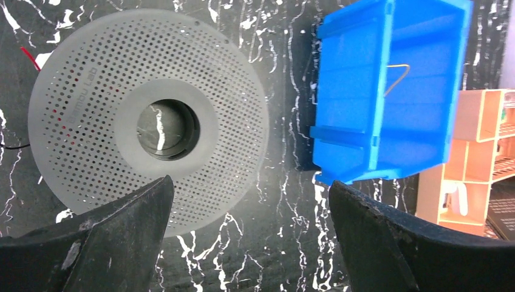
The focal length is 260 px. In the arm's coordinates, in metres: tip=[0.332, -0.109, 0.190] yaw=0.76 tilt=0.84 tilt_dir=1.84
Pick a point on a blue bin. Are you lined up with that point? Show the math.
Blue bin: at (398, 27)
Going straight down, the gripper lands at: (196, 150)
Offset right in the image ≈ 0.310 m
Offset up in the image ≈ 0.156 m
Image right, in the arm's axes = (cos(yaw), sin(yaw)) = (cos(0.76), sin(0.76)) = (0.725, 0.689)
Image up, in the arm's axes = (-sin(yaw), cos(yaw)) = (-0.689, 0.725)
Move = offset right × image right + offset up × image up = 0.310 × (0.725, 0.689) + 0.156 × (-0.689, 0.725) = (0.117, 0.327) m
Goal = tip + move = (0.332, -0.109) + (0.117, 0.327) = (0.449, 0.218) m
Distance to move = √(0.117² + 0.327²) = 0.347 m
Lined up (within 0.02 m)? 0.347 ≥ 0.02, so no
